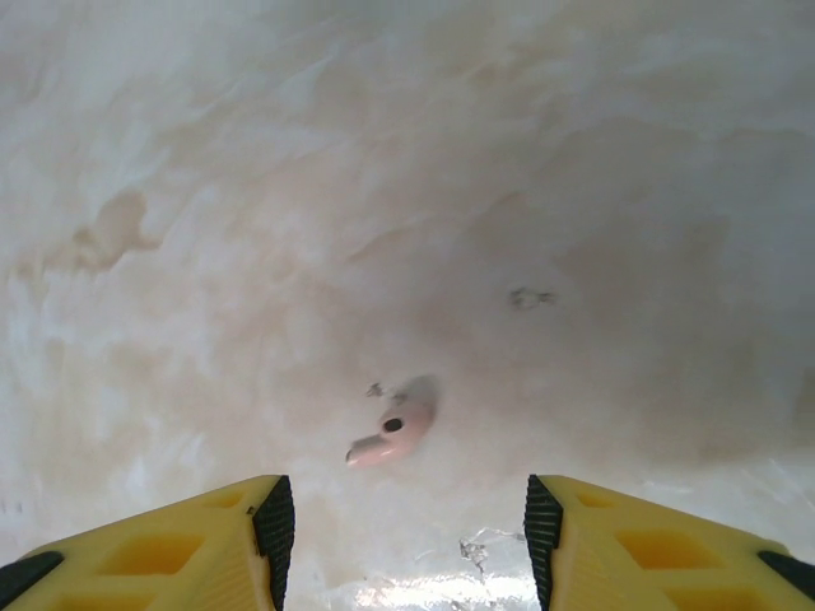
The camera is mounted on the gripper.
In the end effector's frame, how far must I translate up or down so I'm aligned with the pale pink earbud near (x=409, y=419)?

Down: 25 mm.

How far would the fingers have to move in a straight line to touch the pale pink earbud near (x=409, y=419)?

61 mm.

